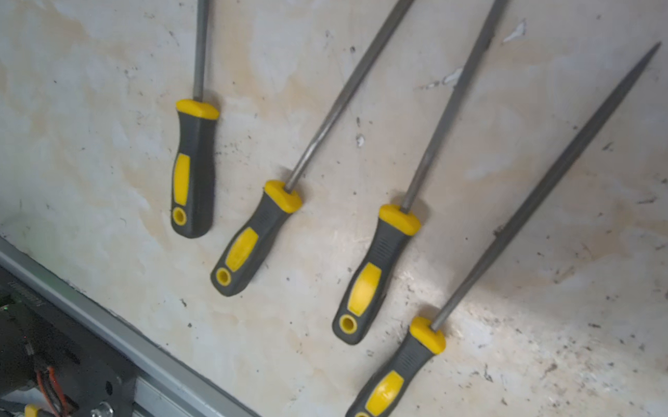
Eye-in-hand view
hey which is further back, pixel [639, 232] or pixel [136, 23]
1) pixel [639, 232]
2) pixel [136, 23]
2
For this photo, is pixel [316, 310] or pixel [466, 386] closer to the camera?
1) pixel [466, 386]
2) pixel [316, 310]
1
please estimate depth for pixel [46, 306]
1) 0.130 meters
2) 0.265 meters
2
Any idea how far pixel [136, 23] is from pixel [46, 306]?
1) 0.102 meters
2) 0.190 meters
3) 0.055 meters
4) 0.355 meters
2
Which has the larger depth value, pixel [360, 362] or pixel [635, 284]?
1) pixel [360, 362]
2) pixel [635, 284]
1
